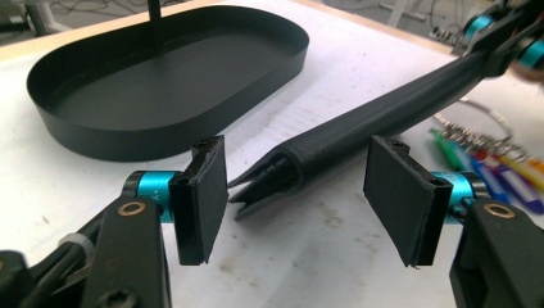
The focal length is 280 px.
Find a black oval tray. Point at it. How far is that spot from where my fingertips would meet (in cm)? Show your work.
Where the fingertips would meet: pixel (295, 172), depth: about 11.4 cm
Black oval tray: pixel (131, 99), depth: about 24.8 cm
Ahead = object depth - fingertip depth = 24.8 - 11.4 = 13.4 cm
Right of the fingertips: about -13.6 cm
Down from the fingertips: about -5.6 cm
Distance = sqrt(ahead^2 + right^2 + down^2) = sqrt(13.4^2 + (-13.6)^2 + (-5.6)^2) = 19.9 cm
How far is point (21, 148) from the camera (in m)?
0.19
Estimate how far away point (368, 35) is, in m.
0.46
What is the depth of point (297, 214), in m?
0.19
